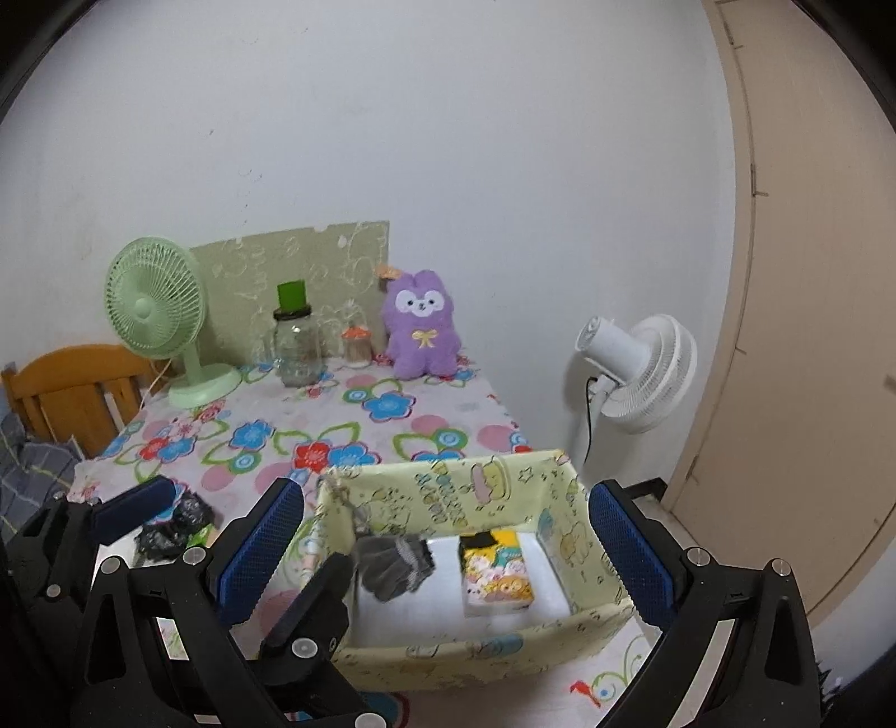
the purple plush toy grasp width (centimeters): 12
closer to viewer the pale yellow cartoon-printed fabric box at pixel column 530, row 494 vs the white fan at pixel column 648, row 365: pale yellow cartoon-printed fabric box
the purple plush toy vs the green fan at pixel column 160, row 264 closest: green fan
